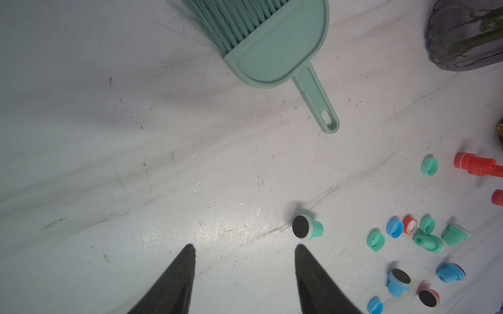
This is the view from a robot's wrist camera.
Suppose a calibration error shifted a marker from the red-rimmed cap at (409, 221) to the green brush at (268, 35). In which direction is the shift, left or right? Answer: left
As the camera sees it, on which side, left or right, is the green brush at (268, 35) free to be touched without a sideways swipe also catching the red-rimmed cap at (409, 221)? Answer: left
